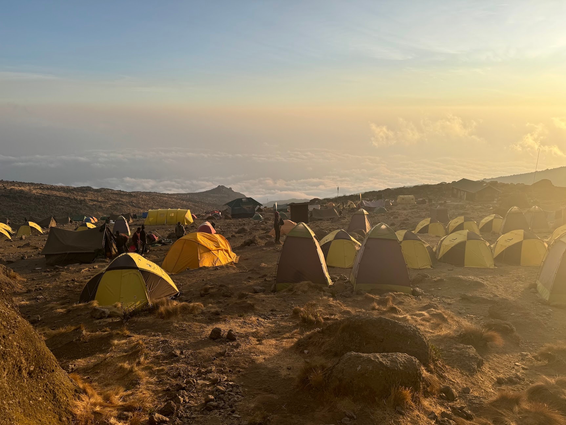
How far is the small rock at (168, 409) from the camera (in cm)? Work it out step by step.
Opposite edges: (174, 402), (162, 415)
True size ~ 29.9 cm
Size in pixels = sqrt((174 - 162)**2 + (415 - 402)**2) = 18 px
Focal length ~ 350 px
Distance from the camera = focal length * true size / size in pixels = 350 * 29.9 / 18 = 581.4 cm
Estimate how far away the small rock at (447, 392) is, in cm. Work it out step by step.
Opposite edges: (443, 385), (454, 400)
True size ~ 33.6 cm
Size in pixels = sqrt((454 - 443)**2 + (400 - 385)**2) = 19 px
Distance from the camera = focal length * true size / size in pixels = 350 * 33.6 / 19 = 618.9 cm
